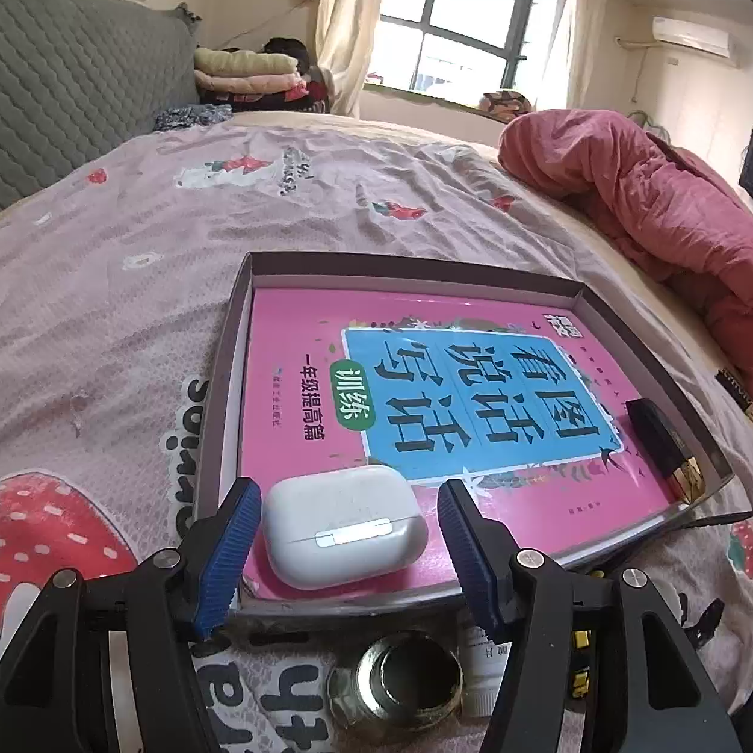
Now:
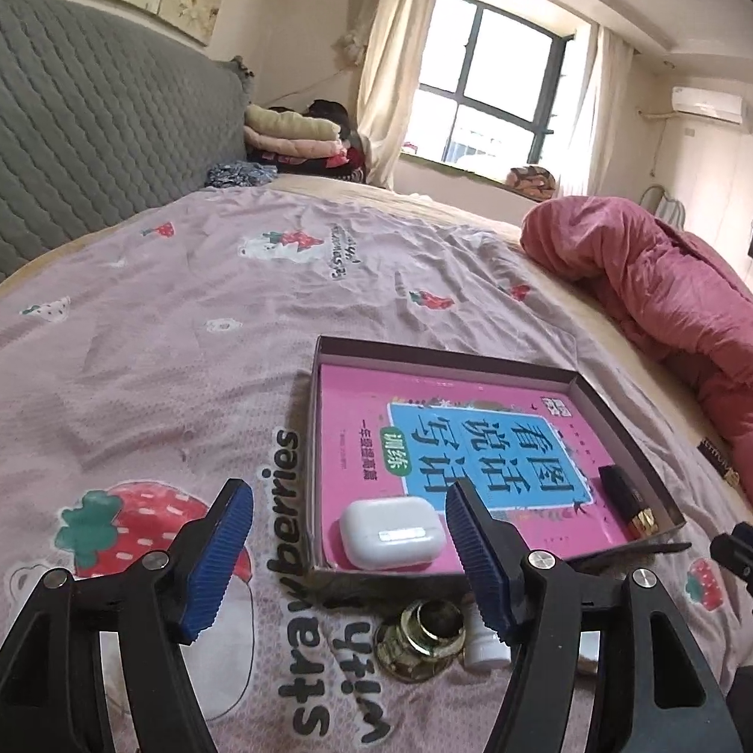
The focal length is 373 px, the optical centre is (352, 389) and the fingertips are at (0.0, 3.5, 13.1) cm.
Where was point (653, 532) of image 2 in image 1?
[700, 489]
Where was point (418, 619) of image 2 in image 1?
[381, 677]
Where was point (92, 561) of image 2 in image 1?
out of view
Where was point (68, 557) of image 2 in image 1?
out of view
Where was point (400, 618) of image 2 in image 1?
[355, 675]
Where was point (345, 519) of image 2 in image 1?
[268, 513]
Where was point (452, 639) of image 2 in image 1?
[440, 705]
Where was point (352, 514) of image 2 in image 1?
[277, 504]
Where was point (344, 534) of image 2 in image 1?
[267, 537]
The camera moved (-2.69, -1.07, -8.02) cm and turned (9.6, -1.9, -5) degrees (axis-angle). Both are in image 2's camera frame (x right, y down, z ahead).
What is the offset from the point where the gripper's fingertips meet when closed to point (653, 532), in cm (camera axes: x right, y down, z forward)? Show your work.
Same point in image 1: (700, 489)
Lens distortion: too large to triangulate
Depth ≈ 20.5 cm
Right of the camera ≈ 23.7 cm
Down from the camera ≈ 11.2 cm
From the fingertips = (right, down, depth) - fingertips = (23.7, 11.2, 20.5) - (0.0, 3.5, 13.1) = (23.7, 7.7, 7.4) cm
Would closing now pinch that exact spot? no
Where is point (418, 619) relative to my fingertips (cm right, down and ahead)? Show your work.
Same point in image 1: (381, 677)
Lens distortion: too large to triangulate
Depth ≈ 14.8 cm
Right of the camera ≈ 3.0 cm
Down from the camera ≈ 10.7 cm
From the fingertips = (right, down, depth) - fingertips = (3.0, 10.7, 14.8) - (0.0, 3.5, 13.1) = (3.0, 7.2, 1.7) cm
Would closing now pinch that exact spot? no
